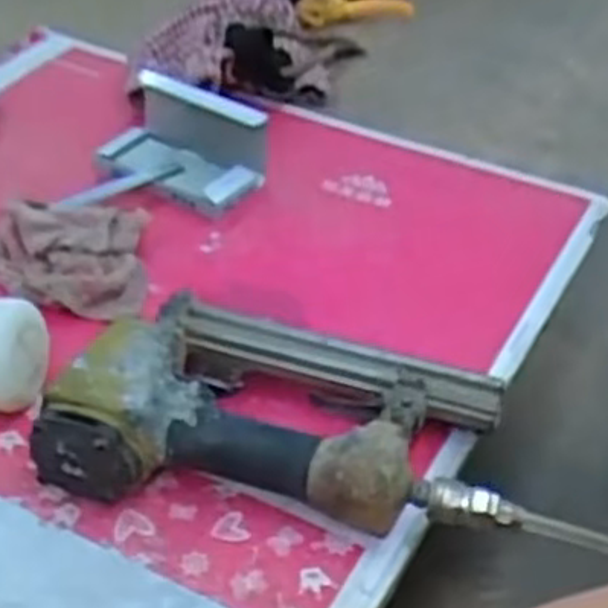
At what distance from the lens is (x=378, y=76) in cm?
102.4

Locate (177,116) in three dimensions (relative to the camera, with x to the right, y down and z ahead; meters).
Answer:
(-0.104, -0.152, 0.860)

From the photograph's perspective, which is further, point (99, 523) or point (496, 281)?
point (496, 281)

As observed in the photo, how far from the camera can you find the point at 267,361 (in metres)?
0.63

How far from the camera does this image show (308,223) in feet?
2.62

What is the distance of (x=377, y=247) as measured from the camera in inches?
31.29

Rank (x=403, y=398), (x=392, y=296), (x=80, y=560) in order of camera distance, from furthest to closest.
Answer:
1. (x=392, y=296)
2. (x=403, y=398)
3. (x=80, y=560)

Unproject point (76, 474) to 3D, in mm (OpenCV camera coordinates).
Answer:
(-120, 90, 543)

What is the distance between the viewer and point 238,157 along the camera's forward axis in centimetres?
82.5

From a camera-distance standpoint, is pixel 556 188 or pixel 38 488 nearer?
pixel 38 488

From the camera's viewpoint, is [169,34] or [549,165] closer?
[549,165]

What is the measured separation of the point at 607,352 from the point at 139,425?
1.30m

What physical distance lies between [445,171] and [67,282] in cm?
35.5

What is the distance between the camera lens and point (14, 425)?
60.7 centimetres

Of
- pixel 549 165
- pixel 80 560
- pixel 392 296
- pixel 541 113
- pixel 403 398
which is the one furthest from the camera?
pixel 541 113

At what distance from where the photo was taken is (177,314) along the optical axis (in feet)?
2.09

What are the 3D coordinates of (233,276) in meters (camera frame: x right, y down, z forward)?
(-0.051, -0.019, 0.754)

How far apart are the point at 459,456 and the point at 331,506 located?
0.11 m

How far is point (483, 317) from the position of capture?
83.7 centimetres

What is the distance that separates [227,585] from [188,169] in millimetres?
405

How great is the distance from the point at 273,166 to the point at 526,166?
0.695ft

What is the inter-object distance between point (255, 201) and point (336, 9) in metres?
0.40

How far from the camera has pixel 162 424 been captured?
21.78 inches
